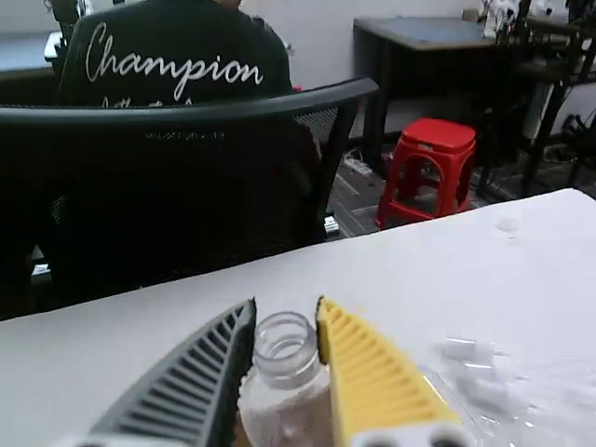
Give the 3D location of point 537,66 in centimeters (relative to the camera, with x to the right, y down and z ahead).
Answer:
(104.2, -69.0, 183.3)

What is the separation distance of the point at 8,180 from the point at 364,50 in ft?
6.712

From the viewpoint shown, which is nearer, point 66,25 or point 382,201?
point 66,25

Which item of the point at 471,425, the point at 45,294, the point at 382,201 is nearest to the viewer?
the point at 471,425

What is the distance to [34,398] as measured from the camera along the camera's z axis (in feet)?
1.178

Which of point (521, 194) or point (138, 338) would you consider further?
point (521, 194)

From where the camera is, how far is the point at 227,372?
9.5 centimetres

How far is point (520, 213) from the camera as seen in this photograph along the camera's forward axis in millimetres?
608

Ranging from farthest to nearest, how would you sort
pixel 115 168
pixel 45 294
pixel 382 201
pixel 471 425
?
pixel 382 201
pixel 45 294
pixel 115 168
pixel 471 425

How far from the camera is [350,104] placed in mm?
540

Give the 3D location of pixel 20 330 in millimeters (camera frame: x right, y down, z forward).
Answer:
(-278, 105, 422)

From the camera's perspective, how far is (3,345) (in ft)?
1.332

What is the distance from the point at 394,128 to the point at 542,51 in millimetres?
764

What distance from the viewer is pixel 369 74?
227.2 cm

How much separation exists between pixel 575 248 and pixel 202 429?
59.4 centimetres

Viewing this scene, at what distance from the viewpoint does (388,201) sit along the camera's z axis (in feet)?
6.051

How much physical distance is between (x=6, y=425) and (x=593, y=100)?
3.084 metres

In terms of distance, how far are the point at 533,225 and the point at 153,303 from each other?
1.654ft

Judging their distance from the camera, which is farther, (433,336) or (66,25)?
(66,25)

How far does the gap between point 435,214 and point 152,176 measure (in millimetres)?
1473

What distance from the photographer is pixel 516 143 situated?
2294 millimetres

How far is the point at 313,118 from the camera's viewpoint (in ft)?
1.764

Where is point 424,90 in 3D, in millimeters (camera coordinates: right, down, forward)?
(669, -714, 2238)
